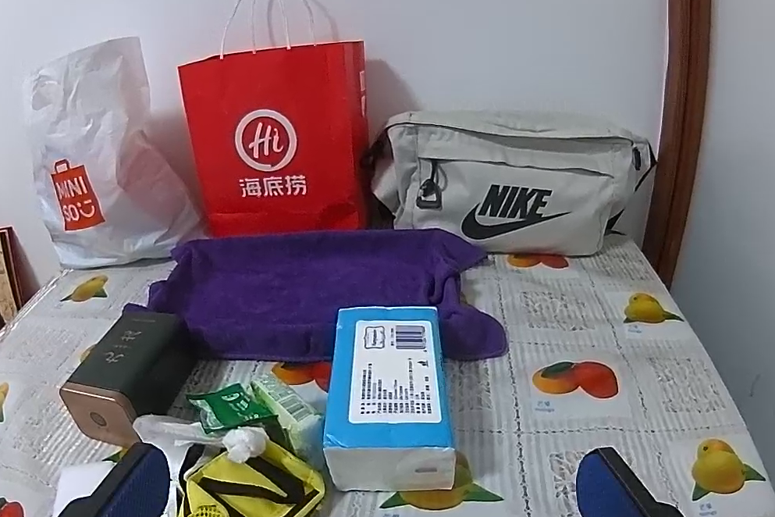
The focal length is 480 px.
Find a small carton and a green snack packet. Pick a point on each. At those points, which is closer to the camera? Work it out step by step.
Small carton: at (387, 411), depth ~ 32.9 cm
Green snack packet: at (227, 408), depth ~ 38.8 cm
Comparison: 32.9 < 38.8
Closer to the camera: small carton
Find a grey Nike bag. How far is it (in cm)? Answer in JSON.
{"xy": [500, 179], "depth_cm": 57.4}
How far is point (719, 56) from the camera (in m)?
0.494
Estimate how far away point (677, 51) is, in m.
0.547
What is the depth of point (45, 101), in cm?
49.0
